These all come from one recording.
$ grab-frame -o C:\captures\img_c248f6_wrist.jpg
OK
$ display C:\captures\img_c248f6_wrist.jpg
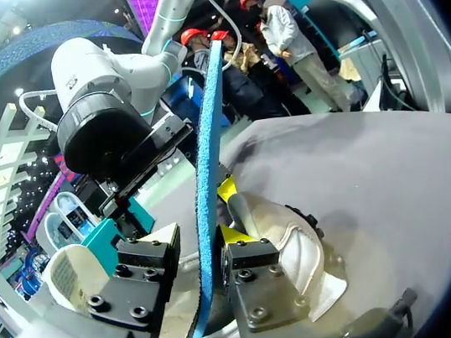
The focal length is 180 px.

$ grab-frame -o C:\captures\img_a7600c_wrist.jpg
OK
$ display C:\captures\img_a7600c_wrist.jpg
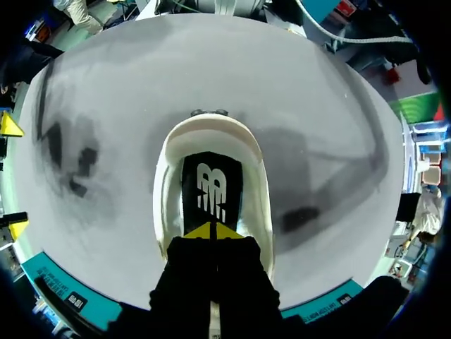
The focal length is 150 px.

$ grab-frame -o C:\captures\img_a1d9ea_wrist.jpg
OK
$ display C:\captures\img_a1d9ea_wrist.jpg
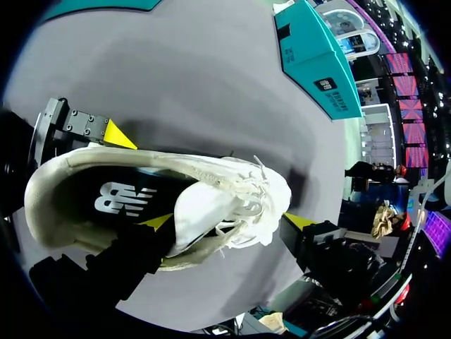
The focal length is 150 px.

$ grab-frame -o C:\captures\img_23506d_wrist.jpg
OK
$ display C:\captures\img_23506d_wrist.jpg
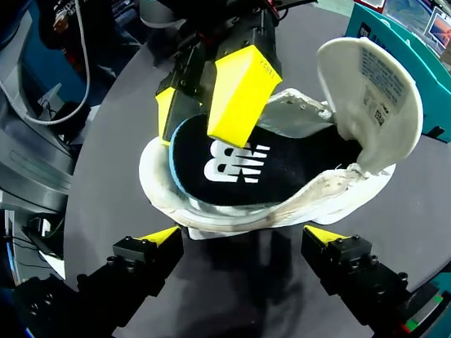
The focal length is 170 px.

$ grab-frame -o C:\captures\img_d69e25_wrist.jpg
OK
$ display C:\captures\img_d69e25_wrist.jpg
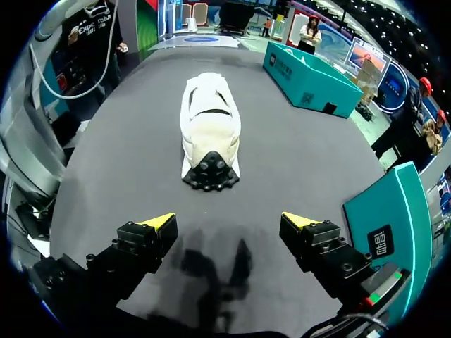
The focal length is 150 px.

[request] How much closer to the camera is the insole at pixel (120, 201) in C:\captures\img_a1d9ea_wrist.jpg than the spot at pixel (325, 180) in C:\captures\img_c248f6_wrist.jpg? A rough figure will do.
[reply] 12 cm
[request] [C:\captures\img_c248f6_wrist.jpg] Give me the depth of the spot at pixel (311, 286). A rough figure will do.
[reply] approximately 9 cm
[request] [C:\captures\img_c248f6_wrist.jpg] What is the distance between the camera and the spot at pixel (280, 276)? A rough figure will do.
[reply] approximately 7 cm
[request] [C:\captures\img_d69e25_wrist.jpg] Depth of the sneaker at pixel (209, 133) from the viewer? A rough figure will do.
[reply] approximately 16 cm
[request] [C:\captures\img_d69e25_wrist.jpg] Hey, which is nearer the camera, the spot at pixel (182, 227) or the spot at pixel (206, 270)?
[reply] the spot at pixel (206, 270)
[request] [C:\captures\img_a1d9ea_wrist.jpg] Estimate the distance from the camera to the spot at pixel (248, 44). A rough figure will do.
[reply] approximately 24 cm
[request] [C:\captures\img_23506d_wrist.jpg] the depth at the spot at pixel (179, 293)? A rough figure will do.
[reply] approximately 16 cm
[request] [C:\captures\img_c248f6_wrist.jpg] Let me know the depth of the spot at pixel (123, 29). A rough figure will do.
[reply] approximately 319 cm
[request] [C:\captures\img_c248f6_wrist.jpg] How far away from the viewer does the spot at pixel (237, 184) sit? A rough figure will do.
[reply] approximately 43 cm
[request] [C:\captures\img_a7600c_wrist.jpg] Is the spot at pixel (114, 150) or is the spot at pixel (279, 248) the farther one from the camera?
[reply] the spot at pixel (279, 248)
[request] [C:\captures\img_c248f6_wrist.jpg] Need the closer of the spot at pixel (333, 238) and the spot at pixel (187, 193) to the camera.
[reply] the spot at pixel (333, 238)
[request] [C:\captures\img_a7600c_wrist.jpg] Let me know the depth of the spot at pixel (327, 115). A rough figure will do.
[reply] approximately 20 cm
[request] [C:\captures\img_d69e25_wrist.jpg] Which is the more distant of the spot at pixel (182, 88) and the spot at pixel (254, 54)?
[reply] the spot at pixel (254, 54)
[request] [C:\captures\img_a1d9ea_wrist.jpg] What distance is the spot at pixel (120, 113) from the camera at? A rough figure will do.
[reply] approximately 13 cm
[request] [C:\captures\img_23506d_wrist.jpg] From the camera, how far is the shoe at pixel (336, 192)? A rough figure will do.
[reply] approximately 10 cm
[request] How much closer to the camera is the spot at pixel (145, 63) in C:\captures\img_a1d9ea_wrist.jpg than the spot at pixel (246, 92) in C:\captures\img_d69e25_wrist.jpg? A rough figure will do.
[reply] 28 cm
